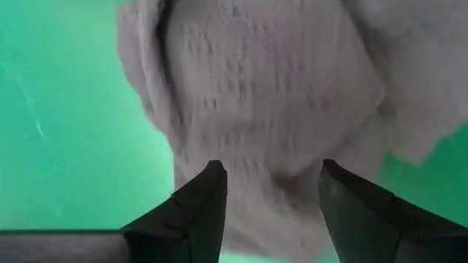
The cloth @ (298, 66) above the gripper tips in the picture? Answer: Yes.
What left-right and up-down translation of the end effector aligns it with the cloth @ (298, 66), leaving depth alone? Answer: Right by 2 cm, up by 4 cm.
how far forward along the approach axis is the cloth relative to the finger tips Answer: 5 cm.
